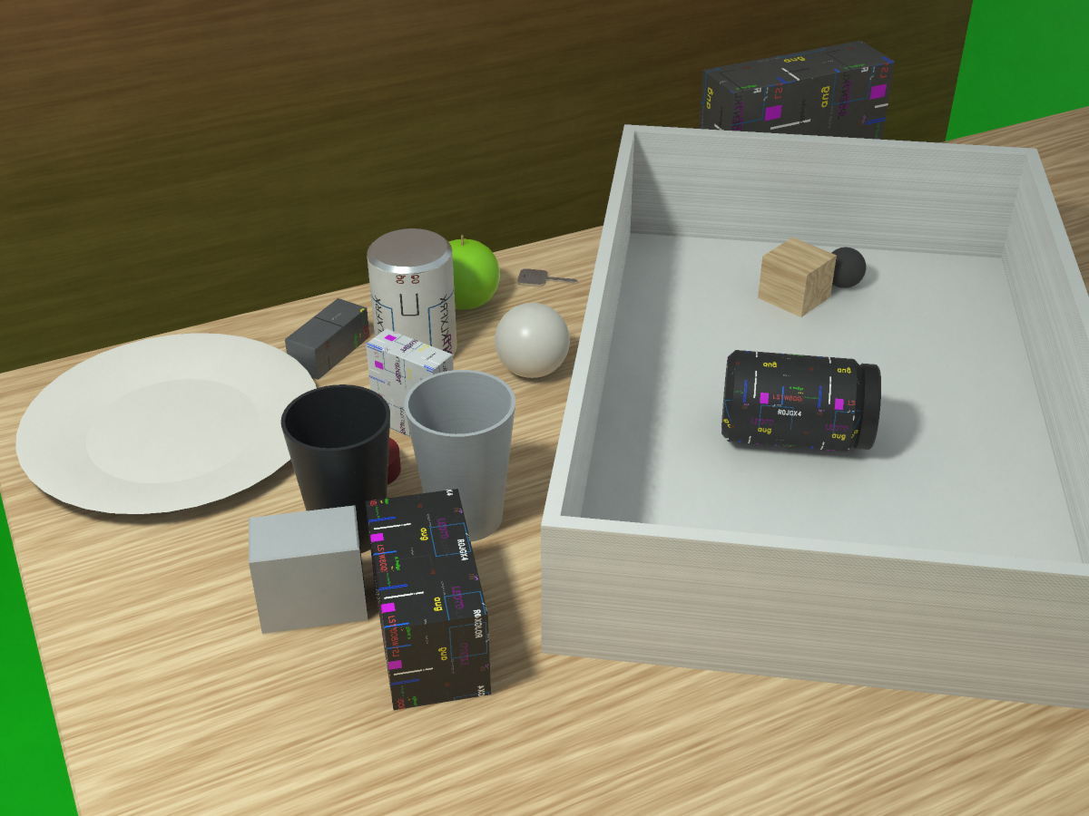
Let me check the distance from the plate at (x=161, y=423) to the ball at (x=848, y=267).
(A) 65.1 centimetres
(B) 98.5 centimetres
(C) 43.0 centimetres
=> A
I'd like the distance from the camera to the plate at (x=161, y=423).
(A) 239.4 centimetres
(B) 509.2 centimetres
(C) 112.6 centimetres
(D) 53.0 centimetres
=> C
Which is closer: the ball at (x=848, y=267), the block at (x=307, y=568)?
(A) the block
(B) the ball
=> A
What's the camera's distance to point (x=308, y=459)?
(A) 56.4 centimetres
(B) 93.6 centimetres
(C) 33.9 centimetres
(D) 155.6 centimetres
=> B
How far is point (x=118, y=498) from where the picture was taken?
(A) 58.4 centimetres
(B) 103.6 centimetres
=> B
